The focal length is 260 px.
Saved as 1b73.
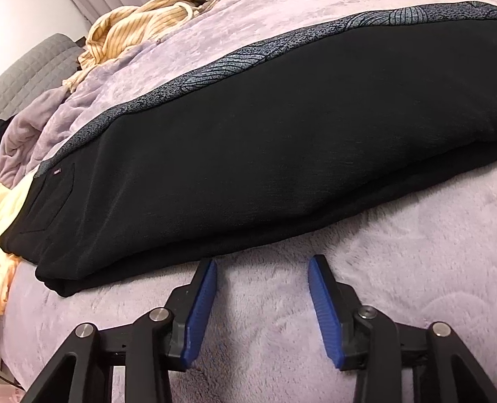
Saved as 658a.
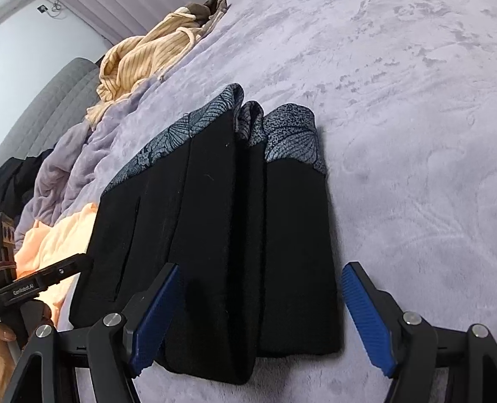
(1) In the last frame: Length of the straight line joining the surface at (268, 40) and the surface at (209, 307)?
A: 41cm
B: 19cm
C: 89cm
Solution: A
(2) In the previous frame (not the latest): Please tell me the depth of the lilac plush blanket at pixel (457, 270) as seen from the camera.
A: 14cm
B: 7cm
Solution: B
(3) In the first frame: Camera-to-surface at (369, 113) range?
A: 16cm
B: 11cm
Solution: B
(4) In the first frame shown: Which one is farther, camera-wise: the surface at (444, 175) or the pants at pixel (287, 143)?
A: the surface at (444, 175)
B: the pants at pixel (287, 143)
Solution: B
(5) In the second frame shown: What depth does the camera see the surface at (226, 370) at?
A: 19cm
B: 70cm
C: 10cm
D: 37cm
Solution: C
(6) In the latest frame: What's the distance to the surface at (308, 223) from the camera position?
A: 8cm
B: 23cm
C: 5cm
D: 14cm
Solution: D
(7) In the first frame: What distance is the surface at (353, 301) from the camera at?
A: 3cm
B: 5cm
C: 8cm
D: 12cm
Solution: C
